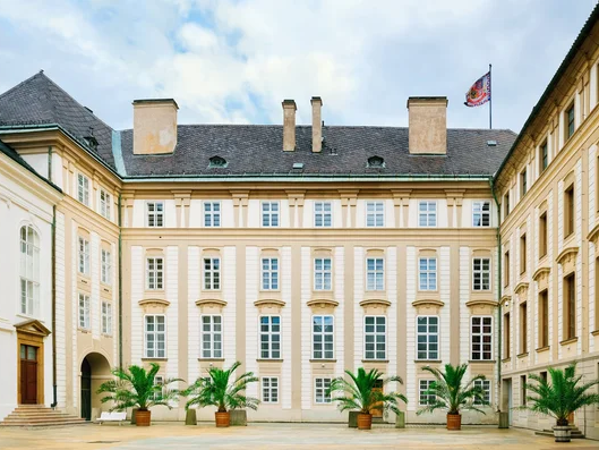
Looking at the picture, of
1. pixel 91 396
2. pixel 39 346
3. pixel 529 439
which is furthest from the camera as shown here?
pixel 91 396

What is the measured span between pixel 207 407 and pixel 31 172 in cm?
1568

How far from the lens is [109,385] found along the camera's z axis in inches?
1509

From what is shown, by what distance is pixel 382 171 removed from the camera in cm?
4441

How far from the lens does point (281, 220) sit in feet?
145

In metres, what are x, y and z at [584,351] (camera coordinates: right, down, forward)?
(8.50, 3.78, 25.87)

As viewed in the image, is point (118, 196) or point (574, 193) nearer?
point (574, 193)

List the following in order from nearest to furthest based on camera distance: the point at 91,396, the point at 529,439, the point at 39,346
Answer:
the point at 529,439, the point at 39,346, the point at 91,396

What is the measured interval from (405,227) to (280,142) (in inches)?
340

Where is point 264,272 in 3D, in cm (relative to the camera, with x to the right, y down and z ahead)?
(-178, 241, 4407)

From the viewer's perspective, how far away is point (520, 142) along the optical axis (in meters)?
34.9

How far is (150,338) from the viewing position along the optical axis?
1724 inches

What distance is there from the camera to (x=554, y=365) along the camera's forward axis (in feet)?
96.9

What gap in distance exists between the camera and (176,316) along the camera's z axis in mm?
43787

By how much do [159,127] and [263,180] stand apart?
7.06m

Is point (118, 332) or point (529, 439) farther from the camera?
point (118, 332)

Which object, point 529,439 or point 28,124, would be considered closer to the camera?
point 529,439

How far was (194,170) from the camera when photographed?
4491 cm

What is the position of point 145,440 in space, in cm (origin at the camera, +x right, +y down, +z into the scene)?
(-452, 632, 2559)

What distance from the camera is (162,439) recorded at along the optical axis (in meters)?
26.3

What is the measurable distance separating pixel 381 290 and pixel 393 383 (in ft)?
15.2

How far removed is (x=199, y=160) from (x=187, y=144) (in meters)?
1.85

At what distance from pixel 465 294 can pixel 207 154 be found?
15.3 m
